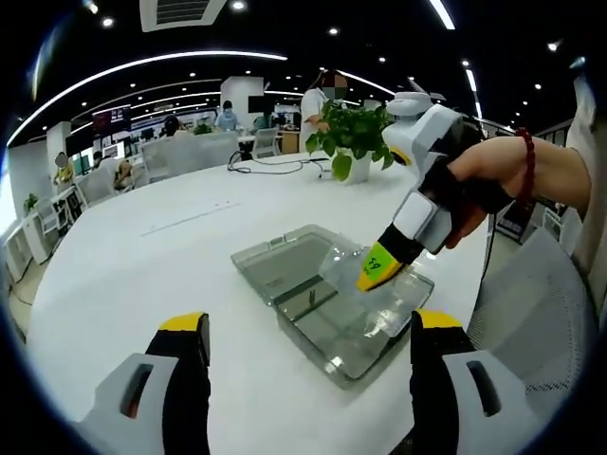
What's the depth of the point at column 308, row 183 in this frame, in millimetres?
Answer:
692
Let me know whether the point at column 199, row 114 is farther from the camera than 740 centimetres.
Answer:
no
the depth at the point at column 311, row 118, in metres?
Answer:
1.528
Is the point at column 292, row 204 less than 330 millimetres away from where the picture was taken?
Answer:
no
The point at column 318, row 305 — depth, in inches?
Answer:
9.5
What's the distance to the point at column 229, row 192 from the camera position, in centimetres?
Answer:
60.6
